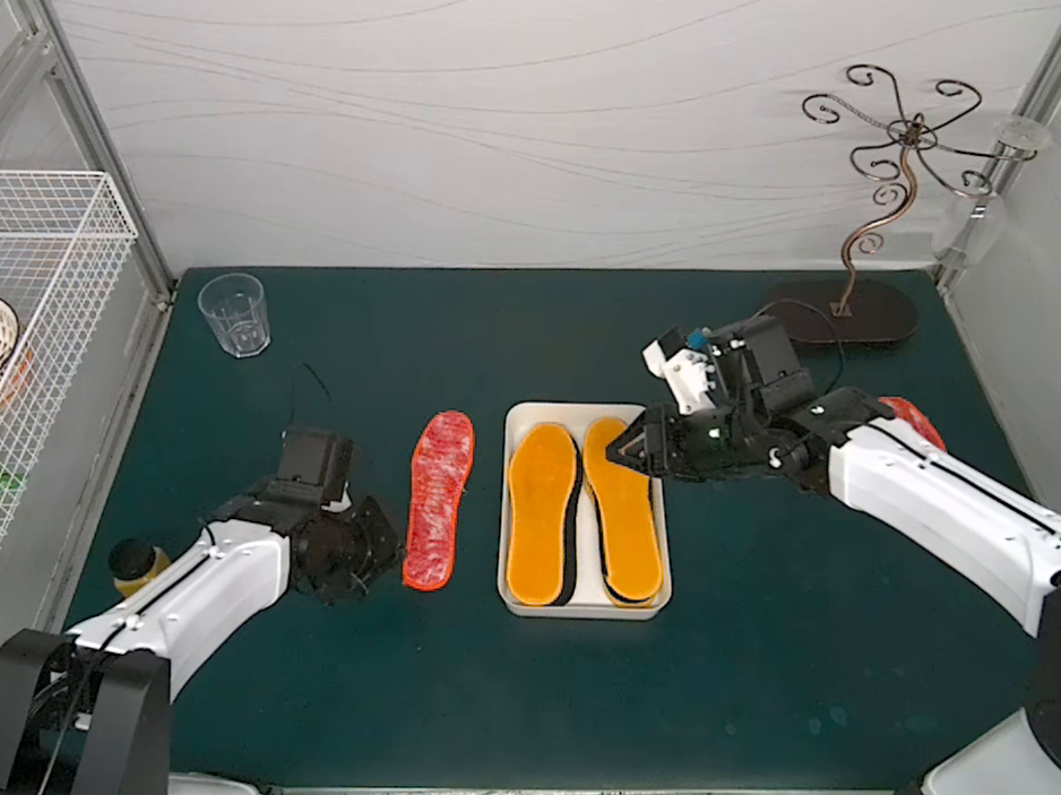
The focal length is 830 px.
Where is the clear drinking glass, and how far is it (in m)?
(234, 305), 1.149 m
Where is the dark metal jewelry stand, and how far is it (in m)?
(839, 313), 1.181 m
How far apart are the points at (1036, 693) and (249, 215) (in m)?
1.059
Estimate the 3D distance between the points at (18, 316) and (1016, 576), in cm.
73.7
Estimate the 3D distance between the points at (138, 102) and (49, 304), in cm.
45.4
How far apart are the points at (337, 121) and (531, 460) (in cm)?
50.2
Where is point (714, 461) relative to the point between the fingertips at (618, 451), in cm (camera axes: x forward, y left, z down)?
-10.9, -7.5, -0.4
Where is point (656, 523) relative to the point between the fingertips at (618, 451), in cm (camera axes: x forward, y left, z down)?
8.8, -5.4, 9.2
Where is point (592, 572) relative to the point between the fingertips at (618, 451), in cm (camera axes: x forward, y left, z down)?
7.0, 2.1, 14.4
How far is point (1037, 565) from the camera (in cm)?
47.9
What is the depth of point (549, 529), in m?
0.954
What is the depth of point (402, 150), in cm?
111.3
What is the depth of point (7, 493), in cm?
62.6
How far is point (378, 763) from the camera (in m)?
0.825
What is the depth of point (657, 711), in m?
0.843
